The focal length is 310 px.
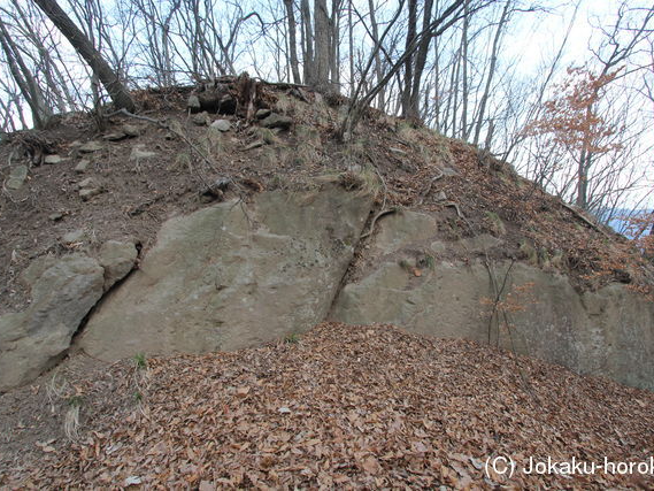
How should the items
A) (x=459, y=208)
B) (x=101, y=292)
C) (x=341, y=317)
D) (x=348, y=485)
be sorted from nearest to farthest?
(x=348, y=485) → (x=101, y=292) → (x=341, y=317) → (x=459, y=208)

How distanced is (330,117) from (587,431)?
5462mm

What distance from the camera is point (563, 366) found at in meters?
4.02

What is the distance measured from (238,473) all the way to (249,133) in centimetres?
443

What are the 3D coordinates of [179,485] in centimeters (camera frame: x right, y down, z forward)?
(-101, 165, 215)

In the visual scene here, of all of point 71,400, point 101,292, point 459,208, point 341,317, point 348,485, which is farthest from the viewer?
point 459,208

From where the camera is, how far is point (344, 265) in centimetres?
414

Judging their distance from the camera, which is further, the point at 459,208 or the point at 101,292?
the point at 459,208

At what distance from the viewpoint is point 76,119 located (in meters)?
4.97

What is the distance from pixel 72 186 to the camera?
4043 mm

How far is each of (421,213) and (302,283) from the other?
6.80ft

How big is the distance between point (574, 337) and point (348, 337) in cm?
312

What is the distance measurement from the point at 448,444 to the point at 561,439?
3.99 feet

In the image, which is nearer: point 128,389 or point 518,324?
point 128,389

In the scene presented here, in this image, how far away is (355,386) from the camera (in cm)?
301

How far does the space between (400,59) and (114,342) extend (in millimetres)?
4564

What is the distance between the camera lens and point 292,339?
3.63 meters

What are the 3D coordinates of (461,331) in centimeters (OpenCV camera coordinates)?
(177, 113, 402)

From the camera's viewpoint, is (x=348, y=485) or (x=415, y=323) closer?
(x=348, y=485)

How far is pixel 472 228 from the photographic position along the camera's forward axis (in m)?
4.53

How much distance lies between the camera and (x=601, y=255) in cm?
447

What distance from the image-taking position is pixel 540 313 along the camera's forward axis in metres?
4.13

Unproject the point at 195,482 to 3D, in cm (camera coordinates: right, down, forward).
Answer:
(-90, 164, 216)
